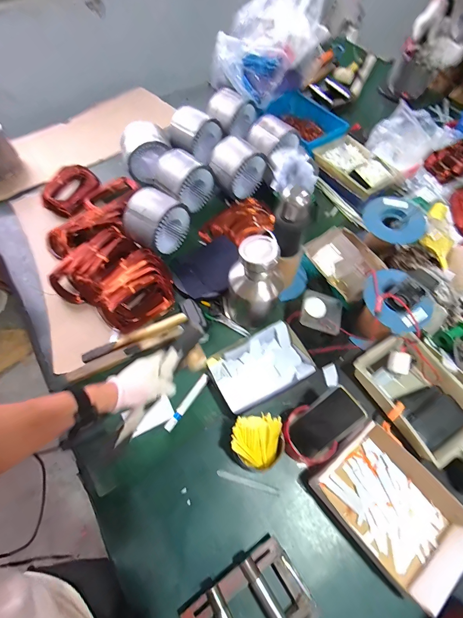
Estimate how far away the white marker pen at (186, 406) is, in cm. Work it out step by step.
Edges: (207, 375), (166, 430)
Physical size parallel to the image plane ≈ 15.1 cm
Size in pixels = √((207 - 166)² + (430 - 375)²) = 69 px
Focal length ≈ 310 px
Depth = focal length · physical size / size in pixels = 310 · 15.1 / 69 = 67.8 cm
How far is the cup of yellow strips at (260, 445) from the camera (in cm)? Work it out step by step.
Edges: (261, 414), (261, 471)
Physical size parallel to the image plane ≈ 11.3 cm
Size in pixels = 471 - 414 = 57 px
Depth = focal length · physical size / size in pixels = 310 · 11.3 / 57 = 61.5 cm
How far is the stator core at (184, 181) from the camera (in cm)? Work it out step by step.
Edges: (158, 158), (210, 199)
Physical size parallel to the image plane ≈ 19.8 cm
Size in pixels = √((210 - 158)² + (199 - 158)²) = 66 px
Depth = focal length · physical size / size in pixels = 310 · 19.8 / 66 = 93.0 cm
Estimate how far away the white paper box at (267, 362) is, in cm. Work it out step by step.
Edges: (223, 398), (306, 353)
Physical size parallel to the image plane ≈ 21.5 cm
Size in pixels = √((306 - 223)² + (398 - 353)²) = 94 px
Depth = focal length · physical size / size in pixels = 310 · 21.5 / 94 = 70.9 cm
